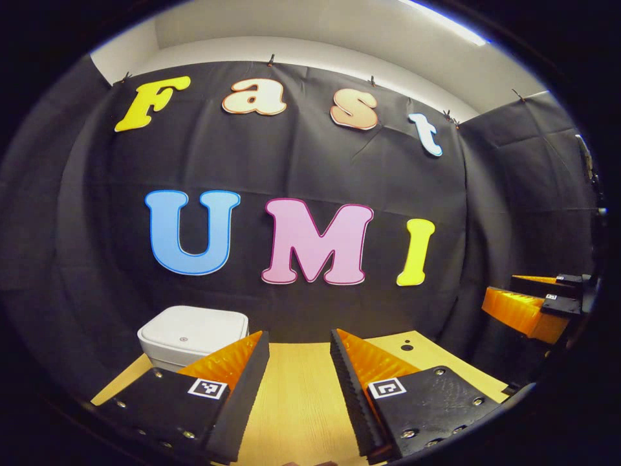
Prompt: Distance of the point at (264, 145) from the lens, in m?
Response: 0.621 metres

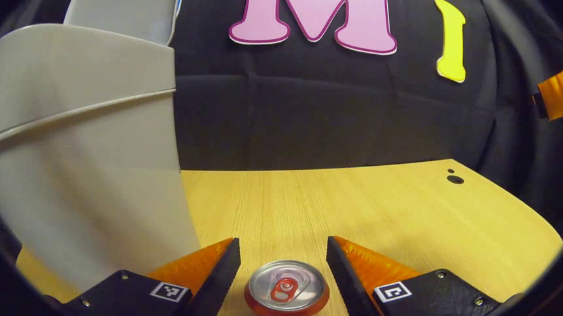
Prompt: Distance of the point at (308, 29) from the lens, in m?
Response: 0.330 metres

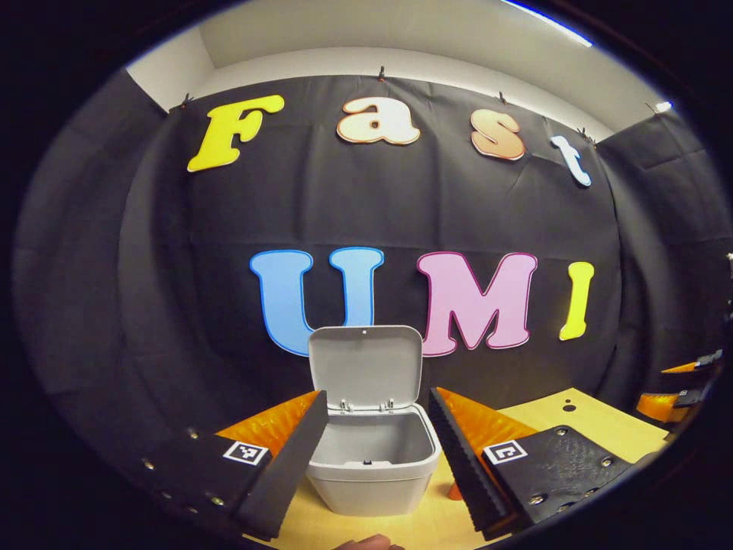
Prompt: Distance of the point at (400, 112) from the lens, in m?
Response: 0.583 metres

